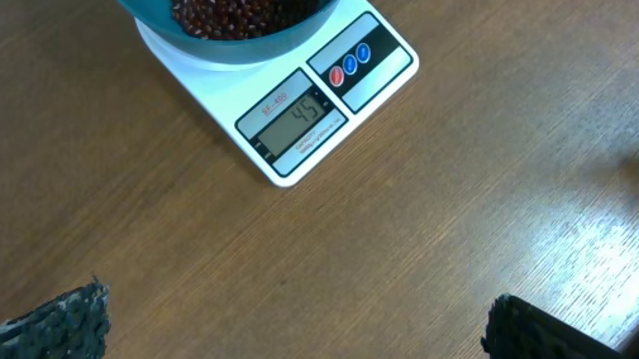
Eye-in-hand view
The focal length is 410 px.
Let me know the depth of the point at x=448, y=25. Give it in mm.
352
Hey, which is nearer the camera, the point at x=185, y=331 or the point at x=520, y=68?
point at x=185, y=331
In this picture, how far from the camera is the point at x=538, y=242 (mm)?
321
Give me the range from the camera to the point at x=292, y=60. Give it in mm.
314
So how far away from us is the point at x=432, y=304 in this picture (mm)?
307
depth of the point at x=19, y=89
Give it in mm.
321
